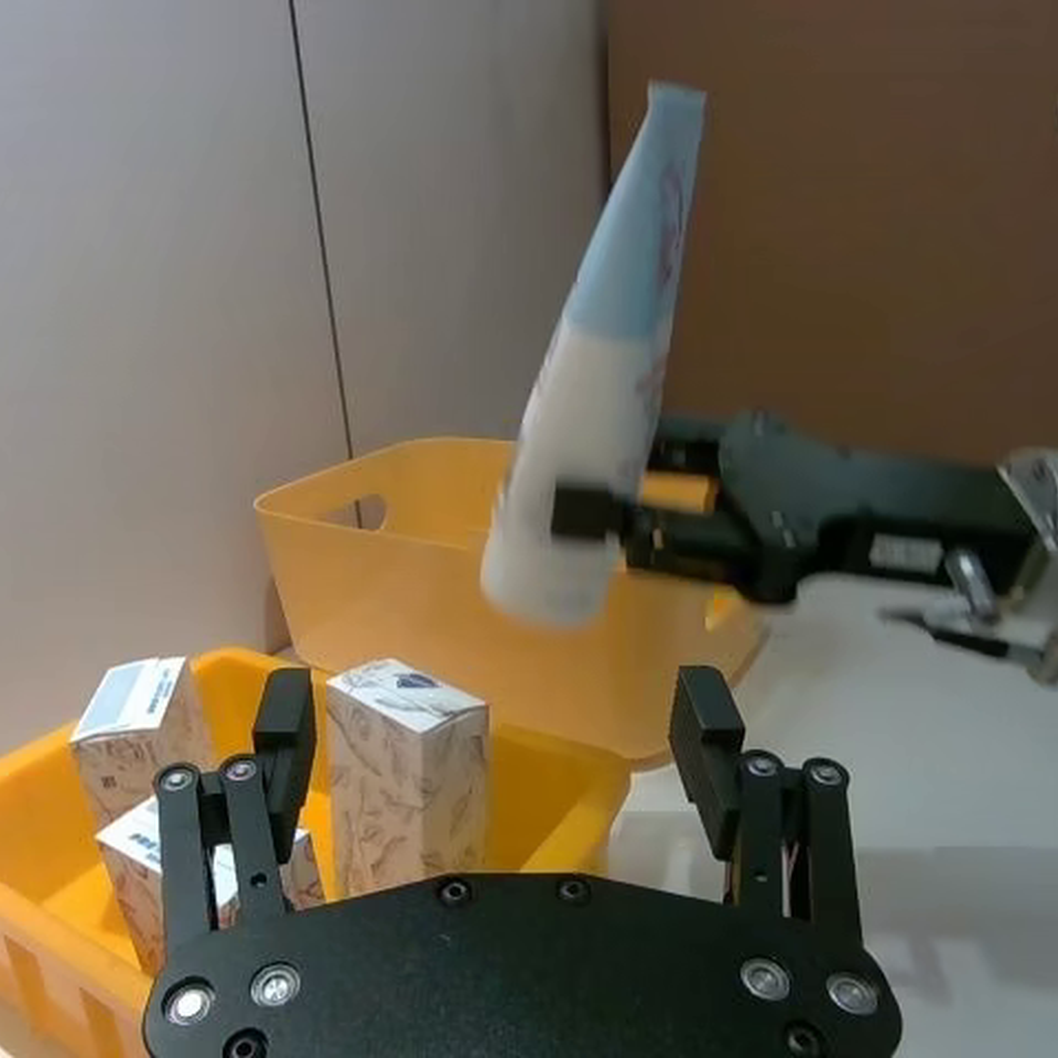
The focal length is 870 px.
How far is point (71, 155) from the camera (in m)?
0.449
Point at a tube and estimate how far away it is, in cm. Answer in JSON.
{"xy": [591, 408], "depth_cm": 26.5}
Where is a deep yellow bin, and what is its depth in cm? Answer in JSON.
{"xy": [5, 847], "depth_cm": 36.6}
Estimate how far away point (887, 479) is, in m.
0.284
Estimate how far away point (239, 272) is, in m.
0.552
